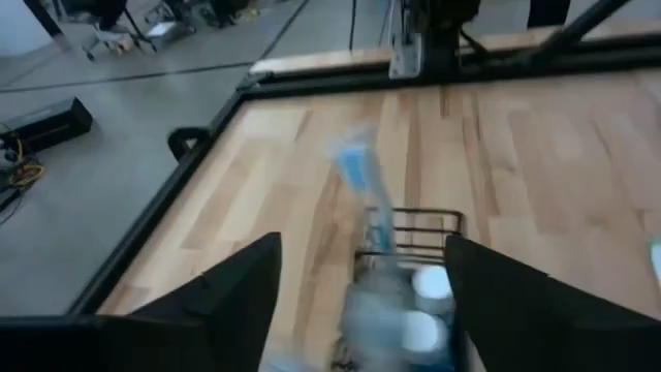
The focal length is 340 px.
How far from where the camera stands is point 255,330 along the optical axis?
0.270ft

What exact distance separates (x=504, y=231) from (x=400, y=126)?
0.248 m

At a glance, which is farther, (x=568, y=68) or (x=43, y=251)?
(x=43, y=251)

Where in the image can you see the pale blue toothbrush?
(356, 166)

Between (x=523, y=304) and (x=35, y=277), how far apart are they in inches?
83.93

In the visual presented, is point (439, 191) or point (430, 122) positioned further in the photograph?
point (430, 122)

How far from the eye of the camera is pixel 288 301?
34.5 cm

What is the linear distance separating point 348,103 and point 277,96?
0.168 metres

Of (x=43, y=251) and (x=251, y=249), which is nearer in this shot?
(x=251, y=249)

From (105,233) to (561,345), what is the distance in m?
2.051

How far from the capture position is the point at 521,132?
1.542ft

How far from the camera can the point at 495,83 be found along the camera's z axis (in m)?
0.586

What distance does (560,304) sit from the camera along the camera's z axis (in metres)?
0.062

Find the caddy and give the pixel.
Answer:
[411,271]

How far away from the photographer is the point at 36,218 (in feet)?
6.285

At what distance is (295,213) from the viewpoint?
0.437 m

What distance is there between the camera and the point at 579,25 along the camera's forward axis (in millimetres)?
533

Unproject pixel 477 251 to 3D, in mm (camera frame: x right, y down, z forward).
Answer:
(39, 17, 90)

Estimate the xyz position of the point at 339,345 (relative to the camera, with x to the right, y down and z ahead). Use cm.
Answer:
(0.5, 14.1, 30.0)
